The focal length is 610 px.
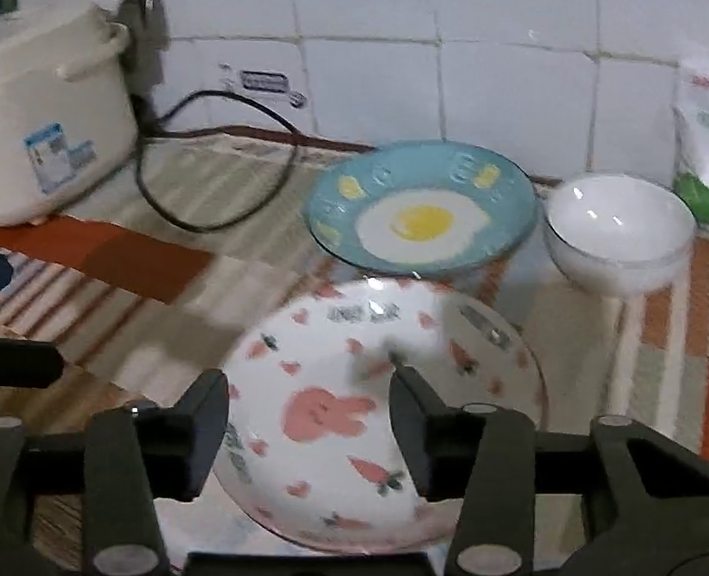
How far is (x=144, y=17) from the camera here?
65.0 cm

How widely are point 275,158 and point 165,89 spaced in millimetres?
206

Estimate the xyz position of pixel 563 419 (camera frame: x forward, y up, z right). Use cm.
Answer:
(37.0, -8.4, 13.3)

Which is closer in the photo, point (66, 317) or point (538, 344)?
point (538, 344)

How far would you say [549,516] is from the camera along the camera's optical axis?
0.307 m

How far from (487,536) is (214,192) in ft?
1.964

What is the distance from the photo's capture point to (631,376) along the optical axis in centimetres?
38.7

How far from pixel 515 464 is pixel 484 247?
43.1cm

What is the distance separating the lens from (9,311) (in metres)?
0.518

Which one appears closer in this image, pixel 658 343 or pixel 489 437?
pixel 489 437

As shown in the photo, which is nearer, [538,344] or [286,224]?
[538,344]

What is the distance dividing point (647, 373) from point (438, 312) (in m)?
0.153

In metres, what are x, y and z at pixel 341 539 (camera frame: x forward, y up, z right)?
(0.324, -0.140, -0.006)

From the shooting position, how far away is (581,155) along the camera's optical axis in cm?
55.7

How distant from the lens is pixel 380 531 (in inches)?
13.03

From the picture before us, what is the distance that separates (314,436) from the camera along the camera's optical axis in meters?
0.383

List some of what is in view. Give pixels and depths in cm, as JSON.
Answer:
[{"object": "white rice cooker", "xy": [17, 127], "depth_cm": 54.8}, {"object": "pink rabbit", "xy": [349, 413], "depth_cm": 39.5}]

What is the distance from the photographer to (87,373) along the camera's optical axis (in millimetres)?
451
